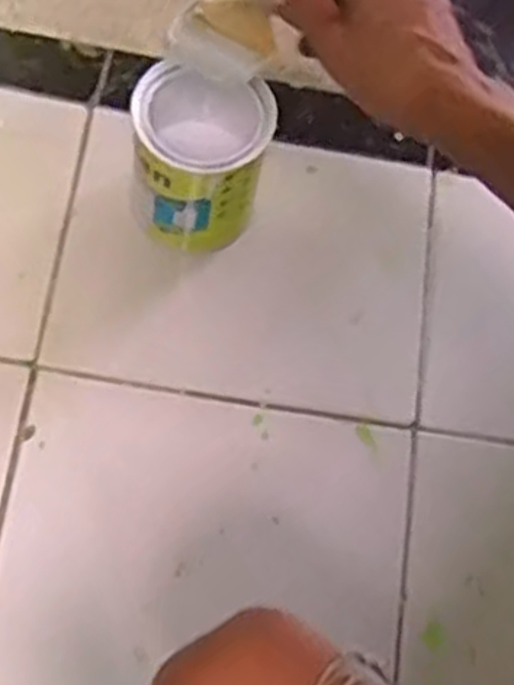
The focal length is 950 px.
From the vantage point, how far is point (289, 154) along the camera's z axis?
2.752ft

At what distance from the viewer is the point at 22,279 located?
0.777 m

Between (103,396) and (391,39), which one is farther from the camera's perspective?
(103,396)

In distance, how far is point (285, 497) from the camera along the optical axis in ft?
2.381

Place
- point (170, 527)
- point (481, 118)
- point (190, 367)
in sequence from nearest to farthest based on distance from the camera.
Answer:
point (481, 118) < point (170, 527) < point (190, 367)

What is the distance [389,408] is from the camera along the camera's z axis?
2.653ft

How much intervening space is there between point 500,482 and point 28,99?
51.3 centimetres

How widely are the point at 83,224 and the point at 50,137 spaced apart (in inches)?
3.54

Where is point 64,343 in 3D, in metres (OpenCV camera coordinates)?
(-0.156, 0.001, 0.756)

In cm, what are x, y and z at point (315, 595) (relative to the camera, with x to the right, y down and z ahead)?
(4.4, 19.1, 70.5)

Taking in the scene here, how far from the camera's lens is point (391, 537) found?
730 mm

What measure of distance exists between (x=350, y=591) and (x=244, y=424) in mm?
150

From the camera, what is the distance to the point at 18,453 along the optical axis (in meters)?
0.709

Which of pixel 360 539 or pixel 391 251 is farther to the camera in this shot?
pixel 391 251

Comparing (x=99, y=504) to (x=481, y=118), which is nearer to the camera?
(x=481, y=118)

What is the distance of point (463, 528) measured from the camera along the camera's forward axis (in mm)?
738

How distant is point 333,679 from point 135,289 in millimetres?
429

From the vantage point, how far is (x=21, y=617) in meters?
0.661

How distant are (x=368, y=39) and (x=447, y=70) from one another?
0.044 meters

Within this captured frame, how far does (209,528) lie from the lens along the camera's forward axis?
0.703 meters

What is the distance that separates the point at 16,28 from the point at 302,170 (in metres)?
0.310

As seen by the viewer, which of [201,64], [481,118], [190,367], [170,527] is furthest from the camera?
[190,367]

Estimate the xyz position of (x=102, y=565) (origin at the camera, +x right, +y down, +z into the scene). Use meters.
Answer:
(-0.114, 0.164, 0.680)
